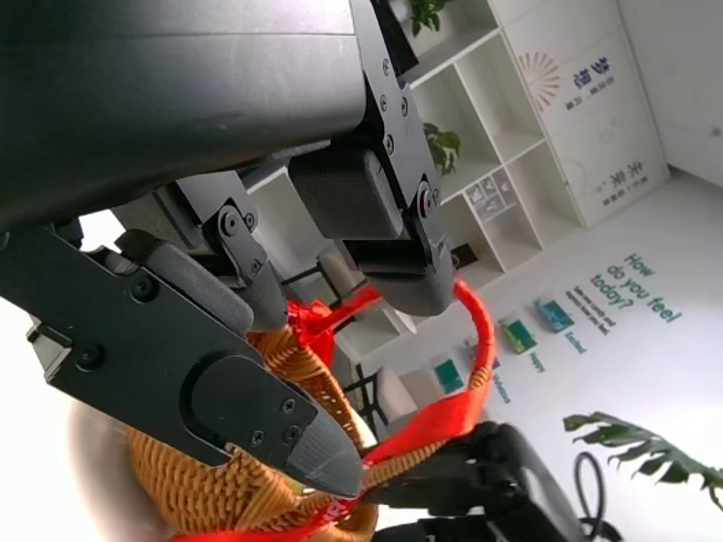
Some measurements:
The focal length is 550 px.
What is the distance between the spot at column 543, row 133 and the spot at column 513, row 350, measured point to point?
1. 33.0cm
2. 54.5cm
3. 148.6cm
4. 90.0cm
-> 3
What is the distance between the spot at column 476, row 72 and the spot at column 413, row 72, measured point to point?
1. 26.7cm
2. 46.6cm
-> 2
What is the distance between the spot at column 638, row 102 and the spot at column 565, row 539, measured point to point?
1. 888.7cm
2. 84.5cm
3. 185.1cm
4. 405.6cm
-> 4
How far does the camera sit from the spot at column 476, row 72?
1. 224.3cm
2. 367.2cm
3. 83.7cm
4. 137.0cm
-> 2
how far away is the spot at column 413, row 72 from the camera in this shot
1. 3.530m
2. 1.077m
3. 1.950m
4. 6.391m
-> 1
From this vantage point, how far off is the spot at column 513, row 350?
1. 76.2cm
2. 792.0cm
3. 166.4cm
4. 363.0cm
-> 4
